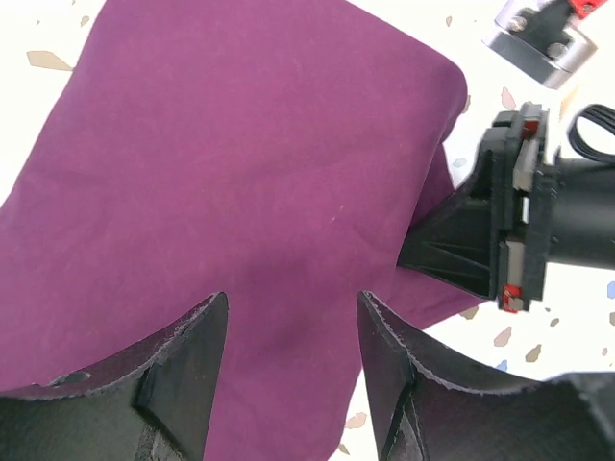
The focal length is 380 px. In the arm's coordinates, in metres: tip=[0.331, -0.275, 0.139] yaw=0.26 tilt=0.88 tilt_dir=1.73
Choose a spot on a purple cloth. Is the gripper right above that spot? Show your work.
Purple cloth: at (240, 148)
Going straight down, the gripper lands at: (284, 281)
Error right in the image ~ -0.024 m
Error up in the image ~ 0.072 m
Image right, in the arm's axes = (cos(yaw), sin(yaw)) = (cos(0.26), sin(0.26)) = (0.966, 0.257)
Image up, in the arm's axes = (-sin(yaw), cos(yaw)) = (-0.257, 0.966)
Move = error right * image right + error up * image up = -0.024 * (0.966, 0.257) + 0.072 * (-0.257, 0.966) = (-0.042, 0.063) m
New position = tip + move = (0.331, -0.275) + (-0.042, 0.063) = (0.289, -0.212) m
Length of the move = sqrt((-0.042)**2 + 0.063**2) = 0.076 m
Lined up (within 0.02 m)? 0.076 >= 0.02, so no
